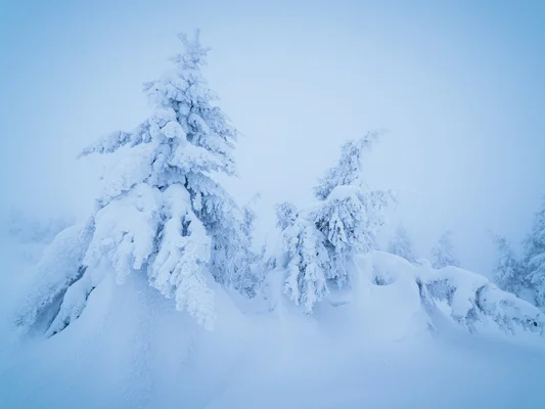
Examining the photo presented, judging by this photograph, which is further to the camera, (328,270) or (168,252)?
(328,270)

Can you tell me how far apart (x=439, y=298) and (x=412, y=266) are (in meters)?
1.74

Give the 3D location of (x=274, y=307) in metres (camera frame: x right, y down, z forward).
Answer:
(0.09, 3.87, 9.80)

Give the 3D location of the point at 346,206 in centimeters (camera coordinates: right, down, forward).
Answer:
(252, 6, 882)

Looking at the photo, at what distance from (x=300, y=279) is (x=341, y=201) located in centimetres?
312

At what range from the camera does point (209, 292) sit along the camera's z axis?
608 centimetres

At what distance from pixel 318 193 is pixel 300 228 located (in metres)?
2.79

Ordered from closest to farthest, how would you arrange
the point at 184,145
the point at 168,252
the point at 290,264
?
1. the point at 168,252
2. the point at 184,145
3. the point at 290,264

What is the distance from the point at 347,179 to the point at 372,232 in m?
2.33

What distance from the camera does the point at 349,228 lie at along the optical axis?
368 inches

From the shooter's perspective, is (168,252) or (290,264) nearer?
(168,252)

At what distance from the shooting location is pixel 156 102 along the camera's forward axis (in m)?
7.61

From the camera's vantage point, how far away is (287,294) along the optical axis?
9584 mm

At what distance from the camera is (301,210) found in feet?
34.9

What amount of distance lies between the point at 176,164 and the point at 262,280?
686 cm

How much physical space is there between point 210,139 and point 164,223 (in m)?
2.92

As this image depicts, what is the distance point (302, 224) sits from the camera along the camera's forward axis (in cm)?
957

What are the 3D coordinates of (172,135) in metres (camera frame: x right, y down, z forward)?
(-2.66, -1.83, 7.07)

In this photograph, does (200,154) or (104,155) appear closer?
(200,154)

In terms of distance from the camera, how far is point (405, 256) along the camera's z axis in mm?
30085

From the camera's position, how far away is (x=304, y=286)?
361 inches

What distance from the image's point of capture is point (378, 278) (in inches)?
491

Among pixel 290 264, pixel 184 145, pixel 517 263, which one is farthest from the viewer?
pixel 517 263
